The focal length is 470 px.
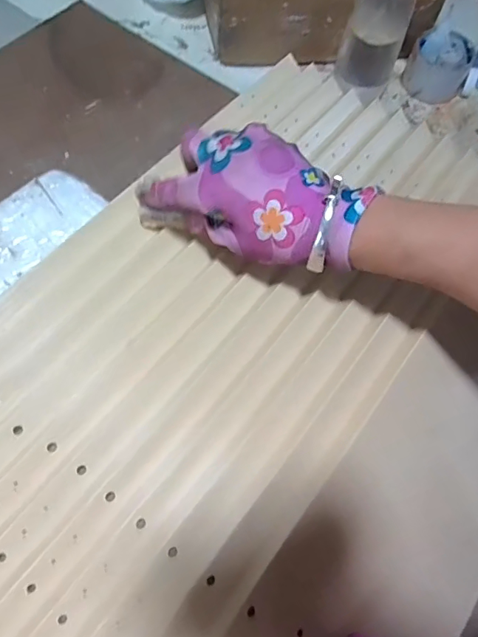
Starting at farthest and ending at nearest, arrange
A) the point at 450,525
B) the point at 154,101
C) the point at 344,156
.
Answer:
the point at 154,101, the point at 344,156, the point at 450,525

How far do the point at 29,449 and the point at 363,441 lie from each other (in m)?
0.222

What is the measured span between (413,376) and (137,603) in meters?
0.239

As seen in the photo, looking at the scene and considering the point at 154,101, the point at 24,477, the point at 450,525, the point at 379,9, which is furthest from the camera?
the point at 154,101

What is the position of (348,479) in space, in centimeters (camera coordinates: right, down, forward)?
(7.4, 10.9, 31.7)

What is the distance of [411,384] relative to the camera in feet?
1.148

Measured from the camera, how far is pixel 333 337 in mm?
352

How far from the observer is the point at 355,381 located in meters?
0.341

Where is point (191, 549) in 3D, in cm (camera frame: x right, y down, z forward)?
(-2.9, 14.1, 28.5)

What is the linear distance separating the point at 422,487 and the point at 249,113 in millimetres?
364

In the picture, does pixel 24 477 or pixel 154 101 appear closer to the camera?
pixel 24 477

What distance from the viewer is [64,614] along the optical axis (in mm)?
267

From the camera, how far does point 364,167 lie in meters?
0.428

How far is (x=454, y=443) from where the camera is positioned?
1.239 feet

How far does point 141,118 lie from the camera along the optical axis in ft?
1.999

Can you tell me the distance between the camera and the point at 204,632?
0.872 ft

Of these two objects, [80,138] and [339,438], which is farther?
[80,138]

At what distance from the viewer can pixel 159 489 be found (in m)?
0.298

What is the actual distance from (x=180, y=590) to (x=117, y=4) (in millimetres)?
799

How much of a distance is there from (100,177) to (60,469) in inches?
14.85

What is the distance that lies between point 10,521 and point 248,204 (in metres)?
0.246

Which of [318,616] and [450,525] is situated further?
[450,525]

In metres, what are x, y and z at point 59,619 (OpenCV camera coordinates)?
(-0.102, 0.171, 0.266)
